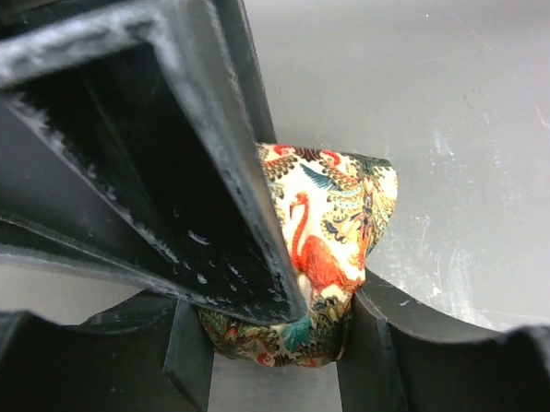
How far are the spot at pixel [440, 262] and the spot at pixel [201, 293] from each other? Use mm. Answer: 109 mm
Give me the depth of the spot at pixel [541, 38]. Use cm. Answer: 17.0 cm
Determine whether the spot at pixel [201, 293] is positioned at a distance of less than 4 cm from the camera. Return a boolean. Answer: false
